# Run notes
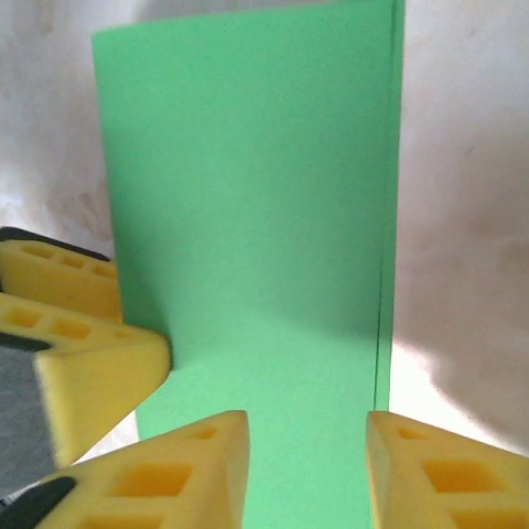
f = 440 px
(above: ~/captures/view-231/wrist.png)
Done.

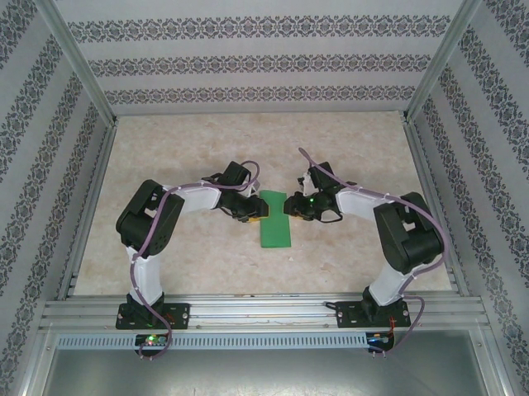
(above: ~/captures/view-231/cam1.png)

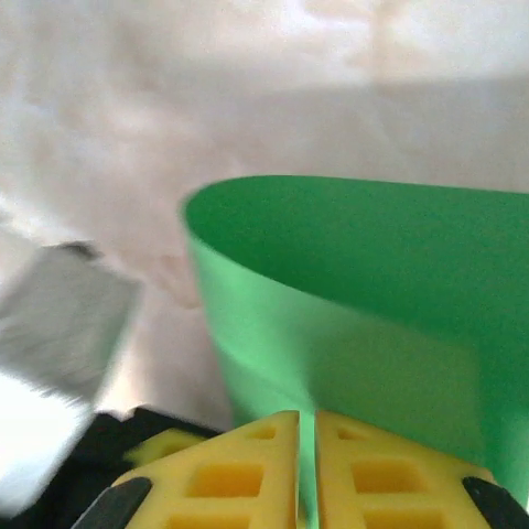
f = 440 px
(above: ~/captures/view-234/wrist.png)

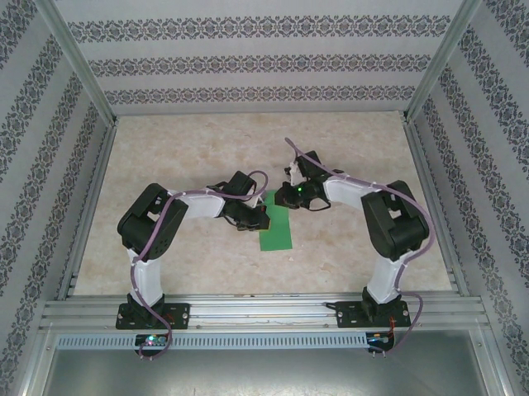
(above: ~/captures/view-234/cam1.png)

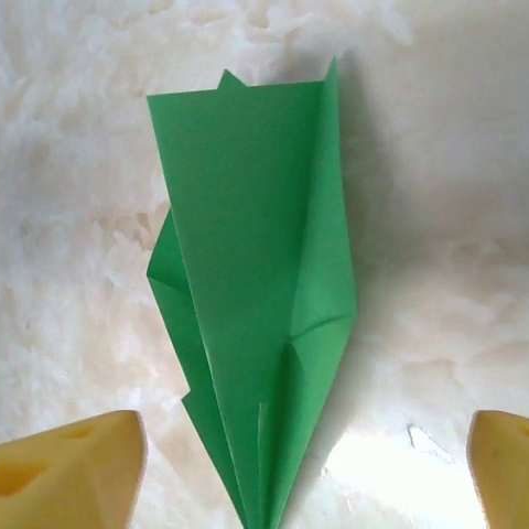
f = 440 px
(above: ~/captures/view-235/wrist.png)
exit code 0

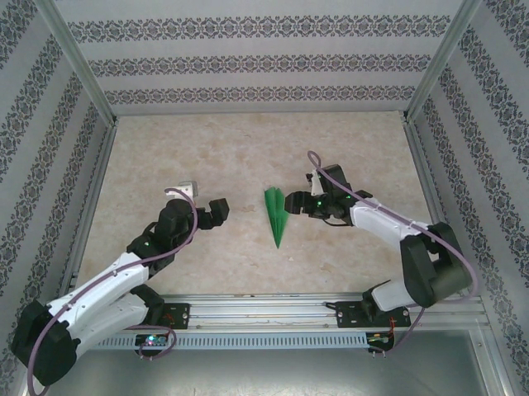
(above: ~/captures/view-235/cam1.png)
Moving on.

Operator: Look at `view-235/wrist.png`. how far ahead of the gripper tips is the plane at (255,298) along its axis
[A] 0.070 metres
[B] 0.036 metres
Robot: [A] 0.070 metres
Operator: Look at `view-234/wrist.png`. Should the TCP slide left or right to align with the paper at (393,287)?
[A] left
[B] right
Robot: [B] right
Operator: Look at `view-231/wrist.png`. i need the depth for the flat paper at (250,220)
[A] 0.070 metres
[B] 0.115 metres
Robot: [B] 0.115 metres
